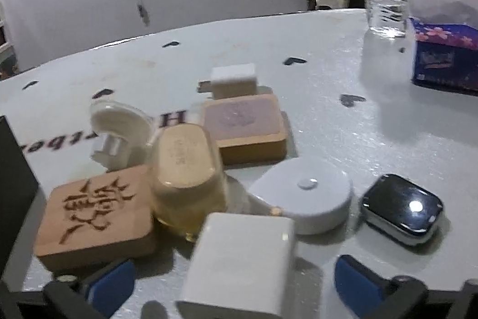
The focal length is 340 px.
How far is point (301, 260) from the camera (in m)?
0.16
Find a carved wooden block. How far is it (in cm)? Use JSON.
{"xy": [97, 219], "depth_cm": 17.7}
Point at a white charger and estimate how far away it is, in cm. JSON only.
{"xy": [241, 266], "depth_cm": 13.3}
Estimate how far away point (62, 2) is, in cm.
95.7
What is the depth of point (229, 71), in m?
0.30
